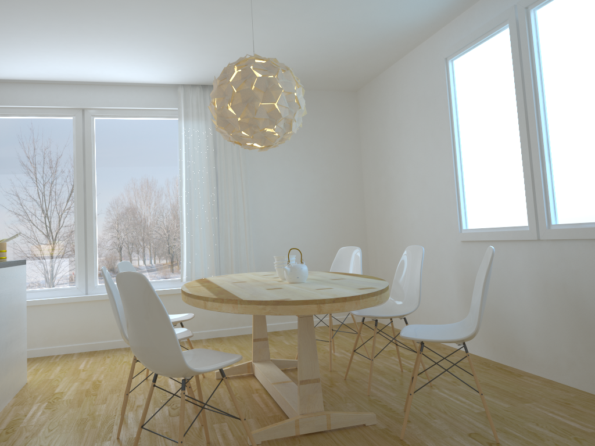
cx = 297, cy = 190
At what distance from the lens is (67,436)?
9.11 ft

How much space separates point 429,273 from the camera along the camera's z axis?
470 cm

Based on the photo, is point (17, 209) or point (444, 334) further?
point (17, 209)

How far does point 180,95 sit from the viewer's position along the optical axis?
18.2 feet

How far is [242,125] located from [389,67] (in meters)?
2.64

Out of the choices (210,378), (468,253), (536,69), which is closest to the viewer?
(536,69)

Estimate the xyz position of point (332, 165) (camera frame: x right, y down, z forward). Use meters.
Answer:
(0.40, -0.29, 5.98)

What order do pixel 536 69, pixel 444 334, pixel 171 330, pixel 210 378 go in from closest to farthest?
pixel 171 330 < pixel 444 334 < pixel 536 69 < pixel 210 378

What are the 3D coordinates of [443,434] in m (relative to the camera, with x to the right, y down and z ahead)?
(0.72, 1.20, 2.53)

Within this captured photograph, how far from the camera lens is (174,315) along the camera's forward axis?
388cm

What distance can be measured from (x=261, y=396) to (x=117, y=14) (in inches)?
113

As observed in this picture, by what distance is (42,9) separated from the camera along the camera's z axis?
143 inches

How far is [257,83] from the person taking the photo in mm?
3121

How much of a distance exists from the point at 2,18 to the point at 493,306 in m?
4.18

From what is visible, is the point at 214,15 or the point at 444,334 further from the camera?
the point at 214,15

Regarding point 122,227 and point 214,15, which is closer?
point 214,15

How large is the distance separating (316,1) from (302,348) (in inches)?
96.4

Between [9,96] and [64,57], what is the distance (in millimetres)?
1004

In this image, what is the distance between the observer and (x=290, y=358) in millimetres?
4308

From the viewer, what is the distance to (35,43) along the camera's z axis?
420 cm

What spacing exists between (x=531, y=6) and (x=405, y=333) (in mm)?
2250

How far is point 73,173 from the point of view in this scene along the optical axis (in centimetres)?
529

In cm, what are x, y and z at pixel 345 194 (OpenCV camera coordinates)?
(56, 5, 599)
